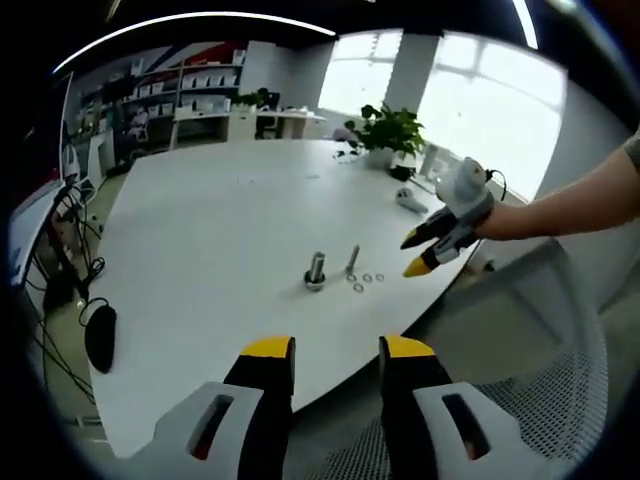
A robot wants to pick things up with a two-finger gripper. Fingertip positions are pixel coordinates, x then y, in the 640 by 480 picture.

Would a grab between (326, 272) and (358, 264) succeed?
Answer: No

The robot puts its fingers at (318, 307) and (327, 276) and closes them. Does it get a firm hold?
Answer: No

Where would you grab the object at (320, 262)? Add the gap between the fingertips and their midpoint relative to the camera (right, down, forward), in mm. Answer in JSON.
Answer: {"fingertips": [[299, 265], [332, 275]], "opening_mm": 55, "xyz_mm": [-29, 42, 335]}

